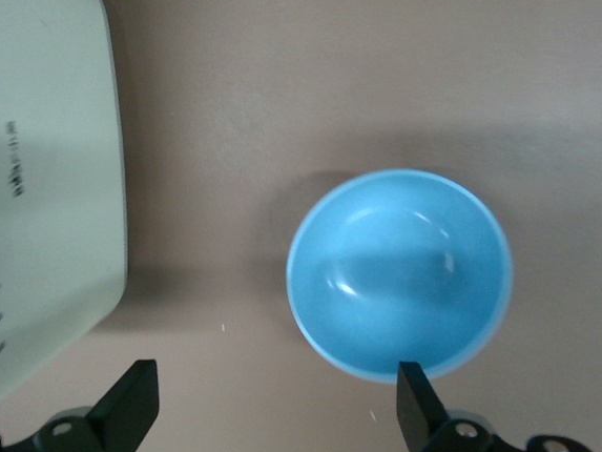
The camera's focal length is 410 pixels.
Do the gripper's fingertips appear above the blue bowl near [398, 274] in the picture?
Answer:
no
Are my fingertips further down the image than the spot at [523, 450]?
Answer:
no
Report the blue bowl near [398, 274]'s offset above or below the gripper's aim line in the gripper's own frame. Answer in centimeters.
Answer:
up: 2.1 centimeters
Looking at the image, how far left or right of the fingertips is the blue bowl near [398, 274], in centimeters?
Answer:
right: 7.8 centimeters
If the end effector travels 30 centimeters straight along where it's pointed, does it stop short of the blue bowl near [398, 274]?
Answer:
no
